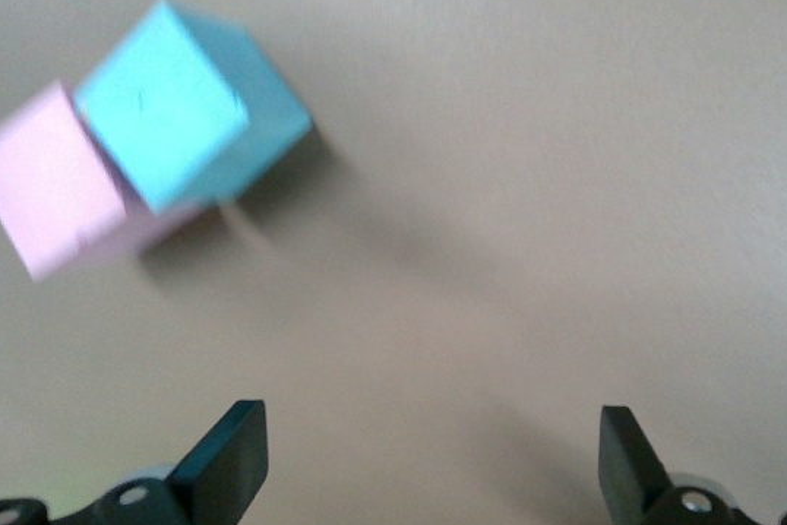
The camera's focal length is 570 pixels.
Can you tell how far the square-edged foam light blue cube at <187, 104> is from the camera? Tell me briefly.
About 228 millimeters.

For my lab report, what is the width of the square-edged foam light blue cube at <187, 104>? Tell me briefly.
Close to 82 millimeters.

